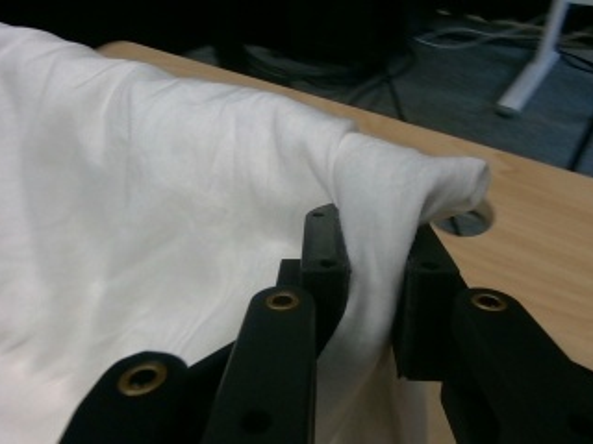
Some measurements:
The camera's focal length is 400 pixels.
the spot at pixel (347, 383) depth: 80 mm
lens-to-spot at pixel (571, 58) distance: 1598 mm
the spot at pixel (577, 24) compared to the spot at pixel (391, 317), nearer: The spot at pixel (391, 317)
the spot at pixel (514, 147) vs the spot at pixel (360, 187) farther: The spot at pixel (514, 147)
viewer distance to the spot at pixel (264, 165): 136 mm
straight-line distance the spot at pixel (347, 383) to the spot at pixel (264, 165): 79 mm
